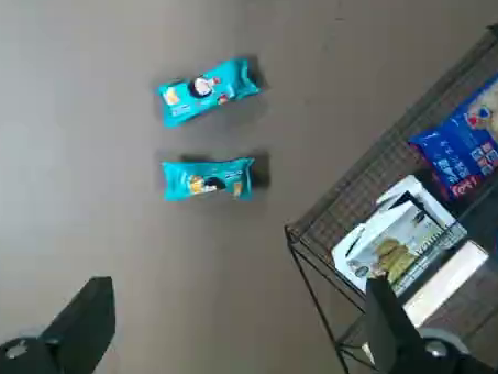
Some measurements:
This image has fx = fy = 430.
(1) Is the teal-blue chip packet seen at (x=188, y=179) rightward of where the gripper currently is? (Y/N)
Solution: N
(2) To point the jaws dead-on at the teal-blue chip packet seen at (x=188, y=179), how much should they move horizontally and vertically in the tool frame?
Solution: 94 millimetres to the left, 53 millimetres down
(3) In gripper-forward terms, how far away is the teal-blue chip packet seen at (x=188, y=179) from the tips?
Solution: about 395 millimetres
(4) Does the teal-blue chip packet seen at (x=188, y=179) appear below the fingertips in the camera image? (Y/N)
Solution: N
